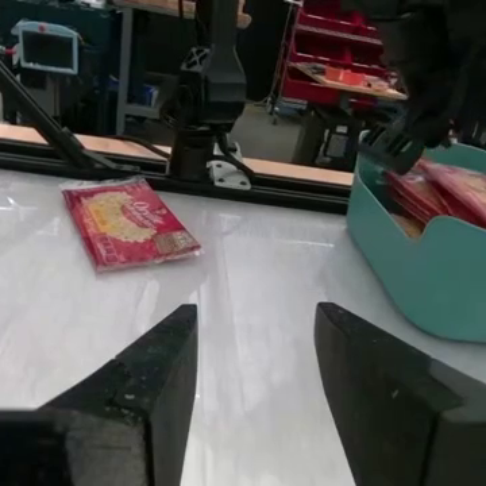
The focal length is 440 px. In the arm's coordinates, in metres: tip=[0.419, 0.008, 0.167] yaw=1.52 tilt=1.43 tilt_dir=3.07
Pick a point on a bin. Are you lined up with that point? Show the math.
Bin: at (454, 282)
Spot straight below the gripper: below the image
Error right in the image ≈ 0.204 m
Error up in the image ≈ 0.214 m
Image right, in the arm's axes = (cos(yaw), sin(yaw)) = (cos(1.52), sin(1.52)) = (0.051, 0.999)
Image up, in the arm's axes = (-sin(yaw), cos(yaw)) = (-0.999, 0.051)
Move = error right × image right + error up × image up = 0.204 × (0.051, 0.999) + 0.214 × (-0.999, 0.051) = (-0.203, 0.215) m
Goal = tip + move = (0.419, 0.008) + (-0.203, 0.215) = (0.216, 0.223) m
Distance to move = √((-0.203)² + 0.215²) = 0.296 m
Lined up (within 0.02 m)? 0.296 ≥ 0.02, so no
